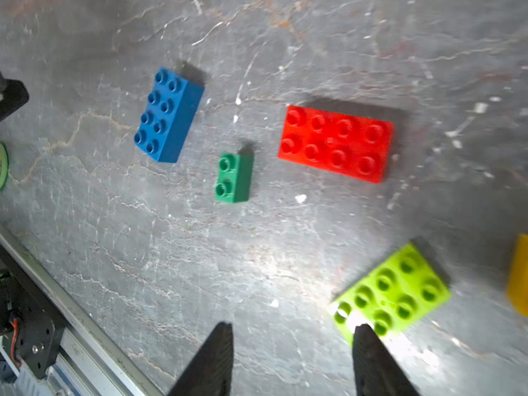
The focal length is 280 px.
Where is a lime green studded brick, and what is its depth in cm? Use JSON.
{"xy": [401, 290], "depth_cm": 15.1}
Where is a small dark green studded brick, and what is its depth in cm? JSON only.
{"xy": [234, 180], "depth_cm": 18.7}
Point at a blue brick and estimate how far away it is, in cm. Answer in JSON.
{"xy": [173, 101], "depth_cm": 21.2}
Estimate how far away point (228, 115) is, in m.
0.21
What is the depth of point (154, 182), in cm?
24.1
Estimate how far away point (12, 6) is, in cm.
34.5
